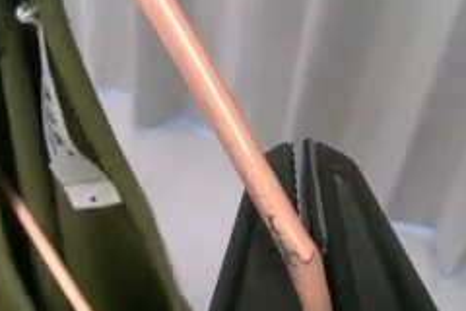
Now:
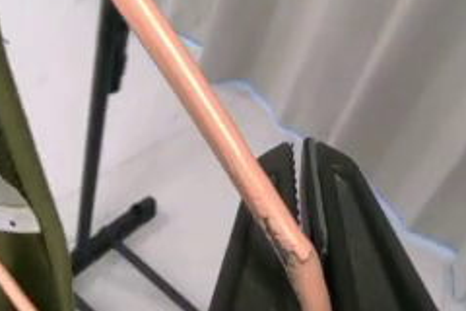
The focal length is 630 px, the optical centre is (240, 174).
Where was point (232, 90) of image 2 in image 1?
[174, 127]
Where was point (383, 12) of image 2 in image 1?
[298, 17]
